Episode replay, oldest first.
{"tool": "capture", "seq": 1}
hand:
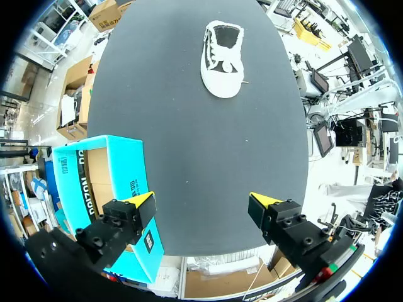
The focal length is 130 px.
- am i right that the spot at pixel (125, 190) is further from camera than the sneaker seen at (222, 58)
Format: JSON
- {"result": false}
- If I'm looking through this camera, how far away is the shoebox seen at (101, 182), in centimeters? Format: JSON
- {"result_cm": 30.0}
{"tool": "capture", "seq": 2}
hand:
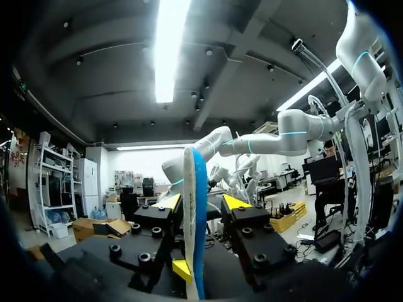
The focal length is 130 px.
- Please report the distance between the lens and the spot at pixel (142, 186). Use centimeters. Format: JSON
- {"result_cm": 416.2}
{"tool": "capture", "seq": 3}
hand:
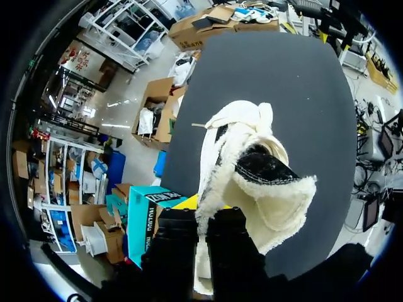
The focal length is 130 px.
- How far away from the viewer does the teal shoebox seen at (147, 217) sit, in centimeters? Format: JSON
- {"result_cm": 43.5}
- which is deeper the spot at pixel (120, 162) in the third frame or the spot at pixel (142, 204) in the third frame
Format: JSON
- {"result": "spot at pixel (120, 162) in the third frame"}
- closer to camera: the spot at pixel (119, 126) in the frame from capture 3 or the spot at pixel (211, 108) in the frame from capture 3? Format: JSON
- {"result": "spot at pixel (211, 108) in the frame from capture 3"}
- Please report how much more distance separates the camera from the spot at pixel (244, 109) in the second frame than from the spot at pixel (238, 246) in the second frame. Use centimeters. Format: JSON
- {"result_cm": 453.2}
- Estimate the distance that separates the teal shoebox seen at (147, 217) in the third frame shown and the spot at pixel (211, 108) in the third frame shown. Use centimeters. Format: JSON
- {"result_cm": 47.9}
